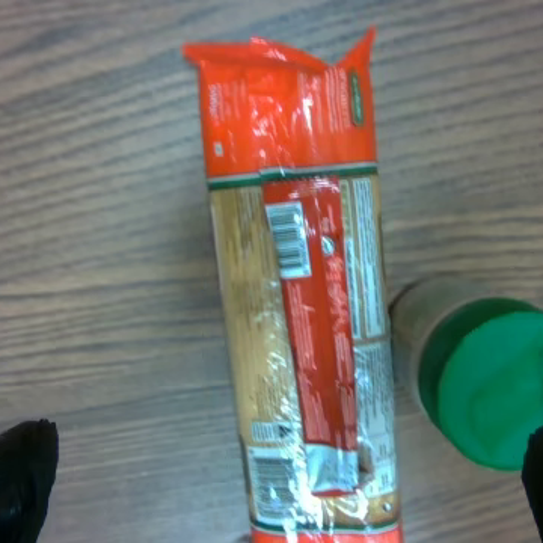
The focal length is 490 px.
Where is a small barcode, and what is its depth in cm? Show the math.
Pixel: (285, 213)
Endpoints: (283, 204), (294, 277)
Span in the image = √((294 - 283)² + (277 - 204)²) = 74 px
True span ≈ 3.2 cm
Distance from the camera = focal length · true span / span in the image = 490 · 3.2 / 74 = 21.2 cm
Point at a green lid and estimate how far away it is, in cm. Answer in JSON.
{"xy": [516, 377], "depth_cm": 18.8}
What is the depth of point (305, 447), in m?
0.234
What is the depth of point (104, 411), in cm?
26.4
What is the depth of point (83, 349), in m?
0.258
